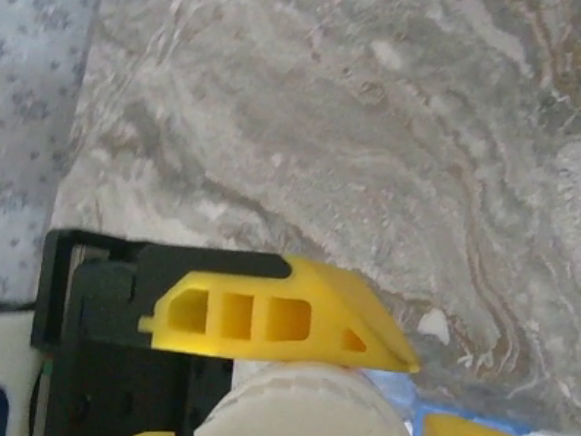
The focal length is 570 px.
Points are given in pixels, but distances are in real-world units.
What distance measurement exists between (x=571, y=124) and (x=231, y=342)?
0.792 feet

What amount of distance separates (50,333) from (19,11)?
2.123ft

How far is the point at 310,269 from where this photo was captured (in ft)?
0.446

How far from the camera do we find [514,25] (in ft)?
1.073

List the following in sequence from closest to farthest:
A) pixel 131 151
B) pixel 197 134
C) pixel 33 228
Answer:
pixel 197 134 → pixel 131 151 → pixel 33 228

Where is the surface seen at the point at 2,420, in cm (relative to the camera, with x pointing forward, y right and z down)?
(12.3, -6.3, 4.4)

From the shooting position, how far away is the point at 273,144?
0.448 m

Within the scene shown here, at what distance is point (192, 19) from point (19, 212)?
14.28 inches

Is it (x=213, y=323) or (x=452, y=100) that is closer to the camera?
(x=213, y=323)

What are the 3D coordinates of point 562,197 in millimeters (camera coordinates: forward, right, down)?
(296, 141, -11)

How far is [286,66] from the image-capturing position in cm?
44.9

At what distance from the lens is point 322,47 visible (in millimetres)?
426

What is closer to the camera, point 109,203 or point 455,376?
point 455,376

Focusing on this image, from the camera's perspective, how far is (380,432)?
84mm

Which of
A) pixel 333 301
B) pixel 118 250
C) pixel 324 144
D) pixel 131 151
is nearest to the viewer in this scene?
pixel 333 301

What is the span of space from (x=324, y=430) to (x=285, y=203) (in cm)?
34.9

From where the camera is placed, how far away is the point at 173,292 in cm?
14.0

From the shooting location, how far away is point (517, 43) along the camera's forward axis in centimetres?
32.4

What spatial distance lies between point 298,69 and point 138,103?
22.2 cm

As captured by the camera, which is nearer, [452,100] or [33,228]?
[452,100]

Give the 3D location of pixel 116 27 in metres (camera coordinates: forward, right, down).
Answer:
(0.648, -0.196, -0.214)

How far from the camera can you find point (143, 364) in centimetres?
16.3

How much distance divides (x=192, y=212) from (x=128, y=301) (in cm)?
36.6
